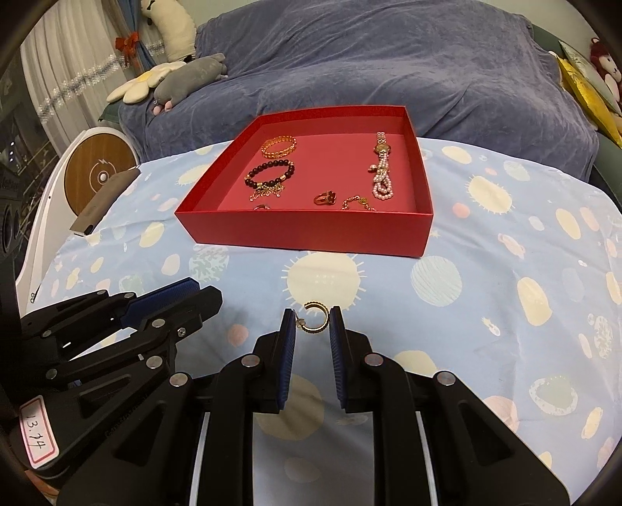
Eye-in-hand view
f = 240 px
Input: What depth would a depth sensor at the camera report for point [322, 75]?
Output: 65.3 centimetres
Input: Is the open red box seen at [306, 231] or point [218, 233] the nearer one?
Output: the open red box seen at [306, 231]
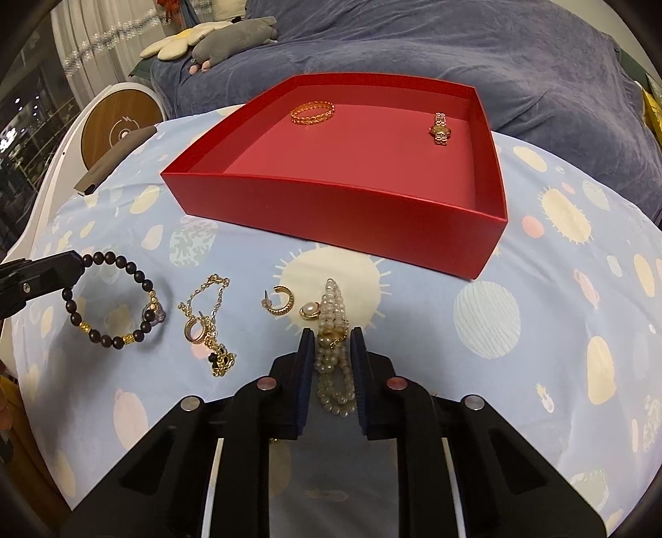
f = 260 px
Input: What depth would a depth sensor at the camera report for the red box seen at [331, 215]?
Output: 13.6 centimetres
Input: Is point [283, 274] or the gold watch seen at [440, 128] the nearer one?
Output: point [283, 274]
